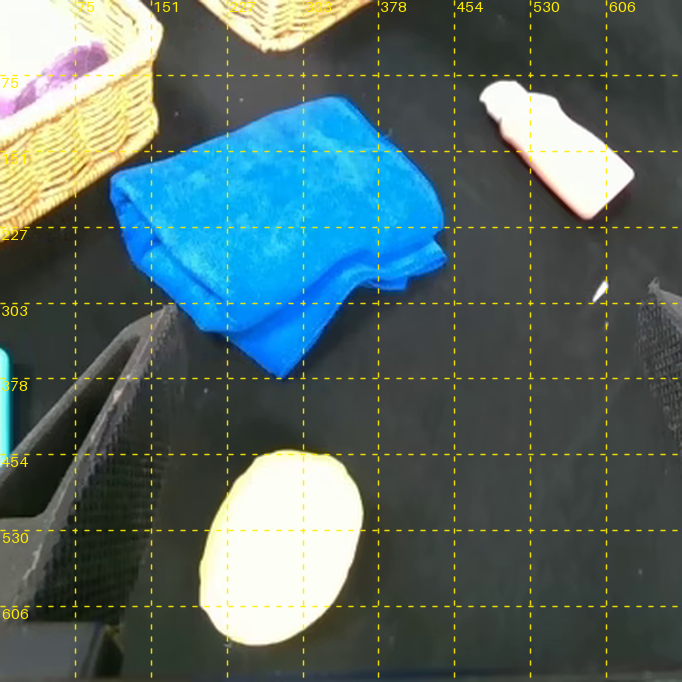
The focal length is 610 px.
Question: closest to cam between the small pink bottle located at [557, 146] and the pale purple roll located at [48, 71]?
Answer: the pale purple roll

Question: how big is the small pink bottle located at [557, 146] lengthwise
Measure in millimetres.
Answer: about 115 millimeters

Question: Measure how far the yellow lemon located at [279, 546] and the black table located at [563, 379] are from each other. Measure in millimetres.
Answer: about 202 millimeters

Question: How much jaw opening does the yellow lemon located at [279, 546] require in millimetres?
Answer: about 59 millimeters

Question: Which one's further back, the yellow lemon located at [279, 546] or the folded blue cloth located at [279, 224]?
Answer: the folded blue cloth

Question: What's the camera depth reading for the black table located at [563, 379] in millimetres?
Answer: about 360 millimeters

